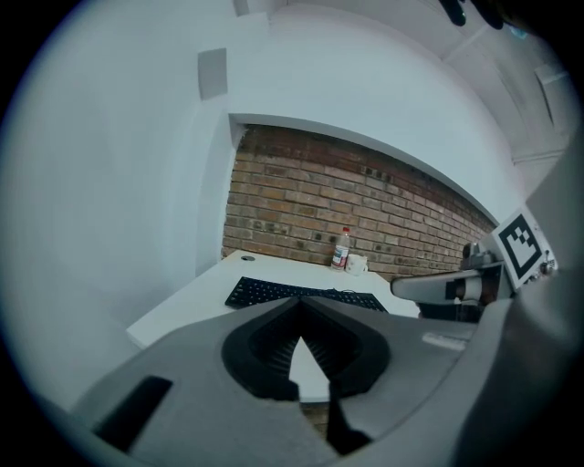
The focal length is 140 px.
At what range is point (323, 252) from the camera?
2.336ft

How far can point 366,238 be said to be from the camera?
0.71m

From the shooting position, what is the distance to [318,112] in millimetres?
490

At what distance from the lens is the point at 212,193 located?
1.800 feet

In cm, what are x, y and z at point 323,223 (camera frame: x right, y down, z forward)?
(14.5, -4.2, 69.6)

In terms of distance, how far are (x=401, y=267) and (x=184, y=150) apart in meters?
1.30

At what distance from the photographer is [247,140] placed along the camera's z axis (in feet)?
2.09

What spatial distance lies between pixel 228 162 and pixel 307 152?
40.4 centimetres

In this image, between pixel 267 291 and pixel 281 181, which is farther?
pixel 281 181

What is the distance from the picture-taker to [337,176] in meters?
0.67

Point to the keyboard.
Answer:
[301, 294]

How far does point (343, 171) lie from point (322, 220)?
0.923 ft

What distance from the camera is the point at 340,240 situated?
0.63 metres

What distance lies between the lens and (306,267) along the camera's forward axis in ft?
2.11

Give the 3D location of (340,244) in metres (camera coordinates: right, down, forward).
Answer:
(0.215, 0.060, 0.629)

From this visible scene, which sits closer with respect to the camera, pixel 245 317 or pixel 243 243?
pixel 245 317

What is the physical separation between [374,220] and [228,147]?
85.1cm
